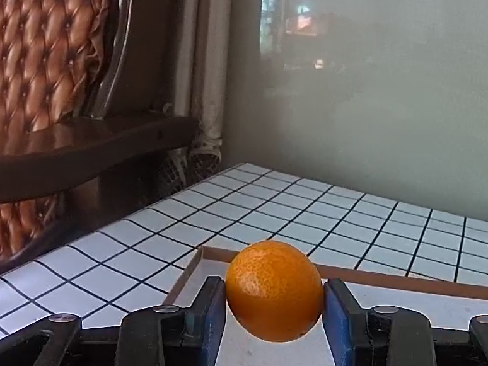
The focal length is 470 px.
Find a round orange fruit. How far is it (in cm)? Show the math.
Location: (273, 287)
Endpoints: (240, 251), (307, 331)
Span in pixels = sqrt((307 - 240)^2 + (331 - 251)^2) = 104 px
Physical span: about 3.2 cm
Depth = focal length * physical span / span in pixels = 470 * 3.2 / 104 = 14.5 cm
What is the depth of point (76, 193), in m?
0.591
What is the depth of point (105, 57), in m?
0.600
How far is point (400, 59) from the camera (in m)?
0.636
